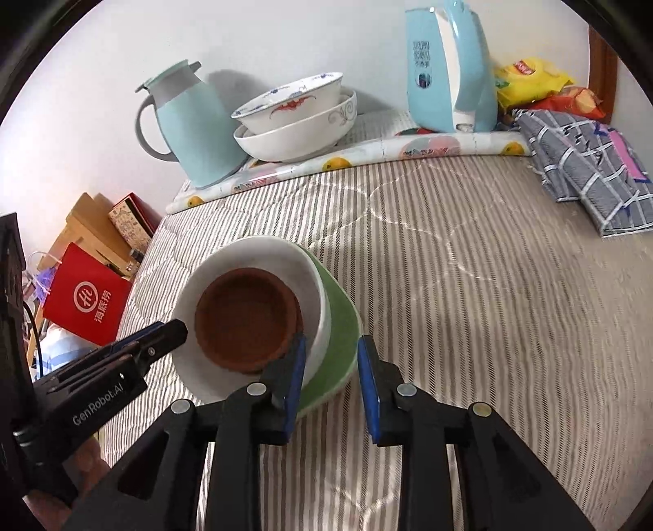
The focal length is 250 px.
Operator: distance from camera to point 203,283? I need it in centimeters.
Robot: about 17.5 cm
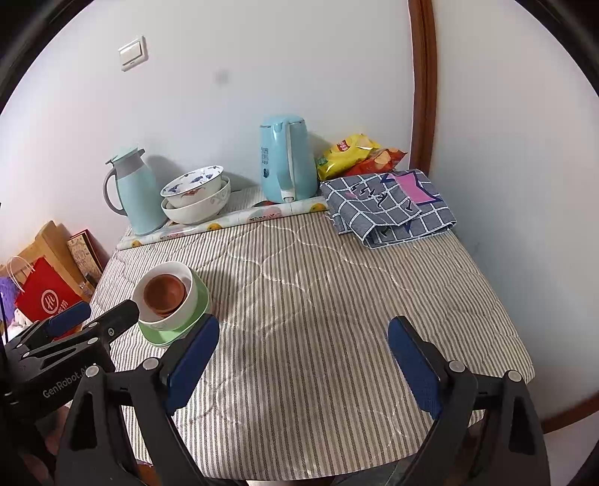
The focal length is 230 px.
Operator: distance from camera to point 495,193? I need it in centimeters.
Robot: about 38.8 cm
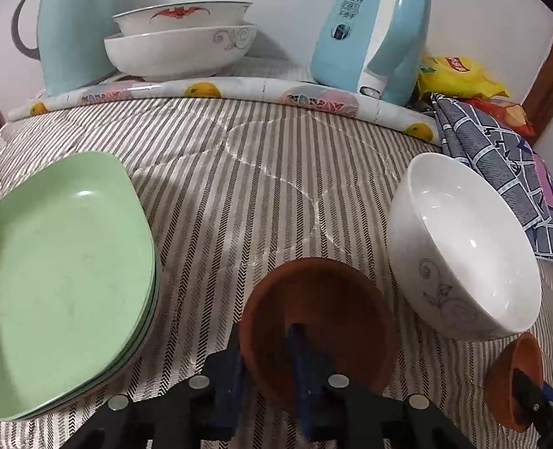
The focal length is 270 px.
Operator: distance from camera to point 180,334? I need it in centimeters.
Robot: about 11.8 cm
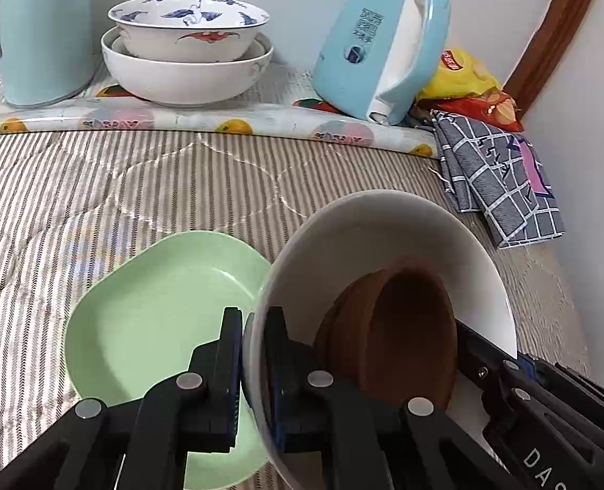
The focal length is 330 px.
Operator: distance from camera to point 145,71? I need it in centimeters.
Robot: about 23.8 cm
